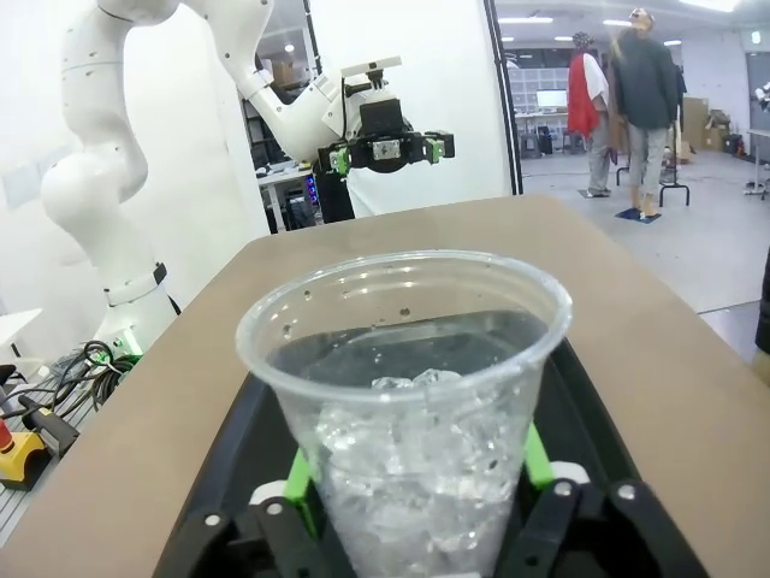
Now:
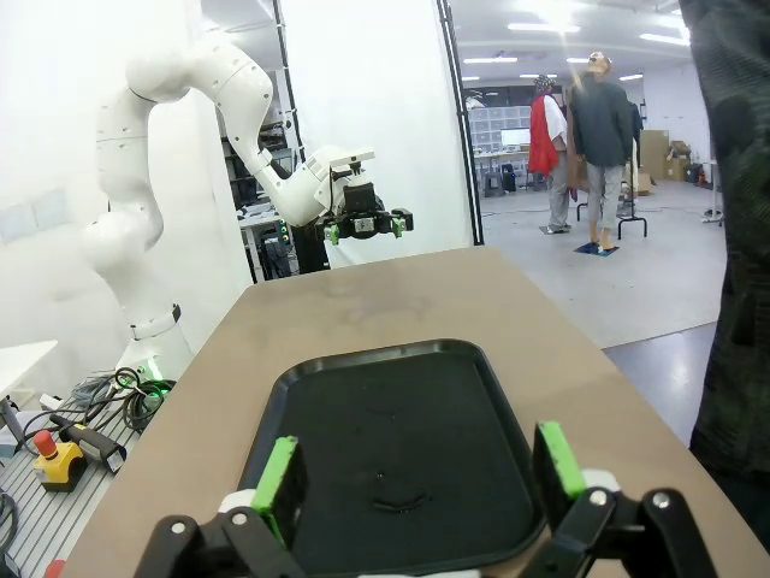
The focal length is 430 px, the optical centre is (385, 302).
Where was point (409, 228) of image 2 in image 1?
[449, 153]
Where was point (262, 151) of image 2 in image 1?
[260, 71]
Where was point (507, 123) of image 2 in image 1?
[542, 85]
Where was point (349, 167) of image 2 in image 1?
[367, 79]
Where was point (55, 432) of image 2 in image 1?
[18, 418]
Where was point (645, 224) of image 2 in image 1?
[687, 192]
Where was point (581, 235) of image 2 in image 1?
[622, 200]
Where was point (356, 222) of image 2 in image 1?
[375, 145]
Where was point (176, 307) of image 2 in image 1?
[159, 266]
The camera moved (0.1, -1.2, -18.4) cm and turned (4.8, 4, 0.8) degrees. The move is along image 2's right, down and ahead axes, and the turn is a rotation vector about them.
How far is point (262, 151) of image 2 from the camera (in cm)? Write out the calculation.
Match in image 1: (260, 71)
Lens distortion: too large to triangulate
Estimated depth ~ 76.5 cm
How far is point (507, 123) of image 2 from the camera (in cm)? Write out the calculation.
Match in image 1: (542, 85)
Lens distortion: too large to triangulate
Estimated depth ~ 547.7 cm
